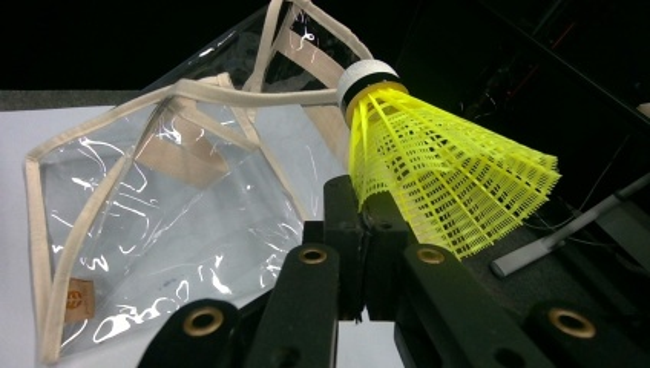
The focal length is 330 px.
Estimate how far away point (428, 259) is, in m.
0.070
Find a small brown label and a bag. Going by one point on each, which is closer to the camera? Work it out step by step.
Small brown label: at (80, 302), depth: about 24.9 cm
Bag: at (215, 167), depth: about 30.2 cm
Comparison: 24.9 < 30.2
Closer: small brown label
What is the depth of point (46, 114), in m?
0.376
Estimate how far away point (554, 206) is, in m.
1.631
